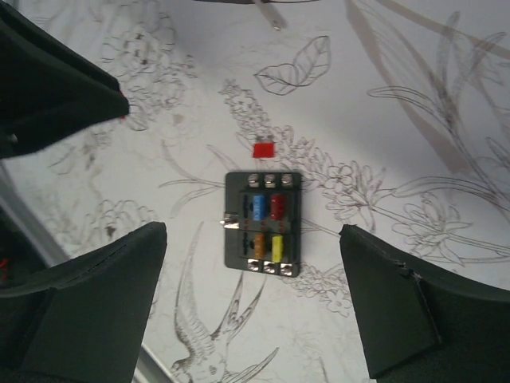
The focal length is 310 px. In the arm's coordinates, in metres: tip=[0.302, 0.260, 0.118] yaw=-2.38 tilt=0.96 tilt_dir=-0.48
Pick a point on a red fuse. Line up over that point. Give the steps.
Red fuse: pixel (276, 199)
Where the gripper would land: (310, 216)
Offset right in the image ≈ -0.018 m
Offset up in the image ≈ 0.014 m
Image right, in the arm's axes = (cos(yaw), sin(yaw)) = (cos(-2.38), sin(-2.38)) = (-0.724, -0.690)
Image up, in the arm's axes = (-sin(yaw), cos(yaw)) = (0.690, -0.724)
Move = offset right × image right + offset up × image up = -0.018 × (-0.724, -0.690) + 0.014 × (0.690, -0.724) = (0.023, 0.002) m
New position = tip + move = (0.302, 0.260) + (0.023, 0.002) = (0.325, 0.262) m
Distance to move = √(0.023² + 0.002²) = 0.023 m
Already lined up (within 0.02 m)? 0.023 ≥ 0.02, so no
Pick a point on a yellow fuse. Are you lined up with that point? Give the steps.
Yellow fuse: pixel (276, 246)
Where the gripper would land: (310, 216)
Offset right in the image ≈ -0.019 m
Offset up in the image ≈ -0.021 m
Image right, in the arm's axes = (cos(yaw), sin(yaw)) = (cos(-2.38), sin(-2.38)) = (-0.724, -0.690)
Image up, in the arm's axes = (-sin(yaw), cos(yaw)) = (0.690, -0.724)
Move = offset right × image right + offset up × image up = -0.019 × (-0.724, -0.690) + (-0.021) × (0.690, -0.724) = (-0.001, 0.028) m
New position = tip + move = (0.302, 0.260) + (-0.001, 0.028) = (0.301, 0.288) m
Distance to move = √((-0.001)² + 0.028²) = 0.028 m
Lined up (within 0.02 m)? 0.028 ≥ 0.02, so no
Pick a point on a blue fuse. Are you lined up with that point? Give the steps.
Blue fuse: pixel (259, 199)
Where the gripper would land: (310, 216)
Offset right in the image ≈ -0.031 m
Offset up in the image ≈ 0.013 m
Image right, in the arm's axes = (cos(yaw), sin(yaw)) = (cos(-2.38), sin(-2.38)) = (-0.724, -0.690)
Image up, in the arm's axes = (-sin(yaw), cos(yaw)) = (0.690, -0.724)
Move = offset right × image right + offset up × image up = -0.031 × (-0.724, -0.690) + 0.013 × (0.690, -0.724) = (0.031, 0.012) m
New position = tip + move = (0.302, 0.260) + (0.031, 0.012) = (0.333, 0.272) m
Distance to move = √(0.031² + 0.012²) = 0.033 m
Lined up (within 0.02 m)? 0.033 ≥ 0.02, so no
